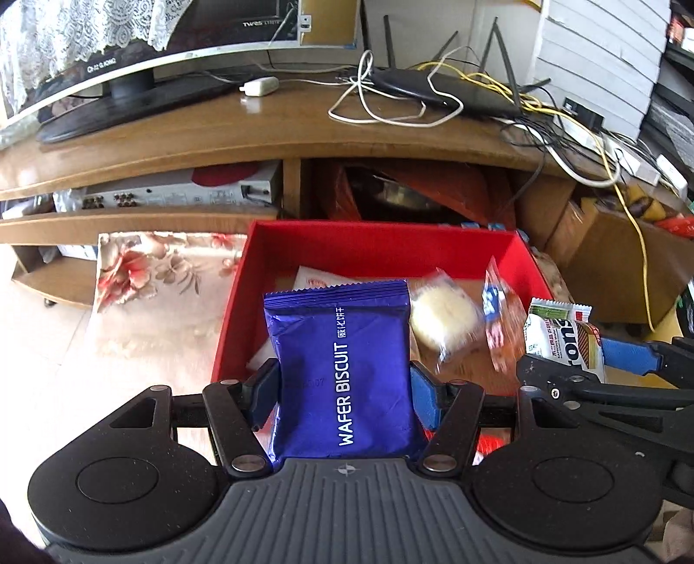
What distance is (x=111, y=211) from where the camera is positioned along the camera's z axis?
0.338m

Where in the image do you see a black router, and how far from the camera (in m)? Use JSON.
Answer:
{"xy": [470, 95], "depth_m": 0.399}

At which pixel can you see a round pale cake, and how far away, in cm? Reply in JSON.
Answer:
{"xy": [441, 318], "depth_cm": 27.1}

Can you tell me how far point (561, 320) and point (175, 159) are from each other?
358mm

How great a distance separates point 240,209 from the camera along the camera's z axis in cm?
34.4

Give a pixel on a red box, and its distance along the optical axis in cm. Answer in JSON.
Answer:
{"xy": [373, 247], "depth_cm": 32.4}

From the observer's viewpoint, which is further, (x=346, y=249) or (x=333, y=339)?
(x=346, y=249)

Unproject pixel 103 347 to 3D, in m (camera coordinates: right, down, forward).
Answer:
(-0.251, 0.056, 0.262)

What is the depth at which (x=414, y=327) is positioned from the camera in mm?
282

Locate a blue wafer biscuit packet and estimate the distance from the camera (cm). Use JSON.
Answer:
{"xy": [342, 373], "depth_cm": 14.2}

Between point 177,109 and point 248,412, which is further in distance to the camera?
point 177,109

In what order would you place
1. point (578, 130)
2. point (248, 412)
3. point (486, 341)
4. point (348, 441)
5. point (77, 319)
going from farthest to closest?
1. point (77, 319)
2. point (578, 130)
3. point (486, 341)
4. point (348, 441)
5. point (248, 412)

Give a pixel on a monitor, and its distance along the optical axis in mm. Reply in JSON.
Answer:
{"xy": [131, 64], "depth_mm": 356}

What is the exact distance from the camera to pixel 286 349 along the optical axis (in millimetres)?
148

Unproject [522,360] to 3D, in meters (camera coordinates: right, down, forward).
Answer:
(0.092, 0.036, 0.150)

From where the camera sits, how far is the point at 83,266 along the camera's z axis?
520 mm

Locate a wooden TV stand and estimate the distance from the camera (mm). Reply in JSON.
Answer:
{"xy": [270, 130], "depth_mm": 315}

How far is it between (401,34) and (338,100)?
299mm

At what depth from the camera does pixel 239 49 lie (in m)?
0.376

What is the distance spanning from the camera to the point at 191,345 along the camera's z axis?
281 mm

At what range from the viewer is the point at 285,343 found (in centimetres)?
15.0

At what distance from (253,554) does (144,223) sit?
40.7 cm

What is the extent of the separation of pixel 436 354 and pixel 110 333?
32.4 centimetres
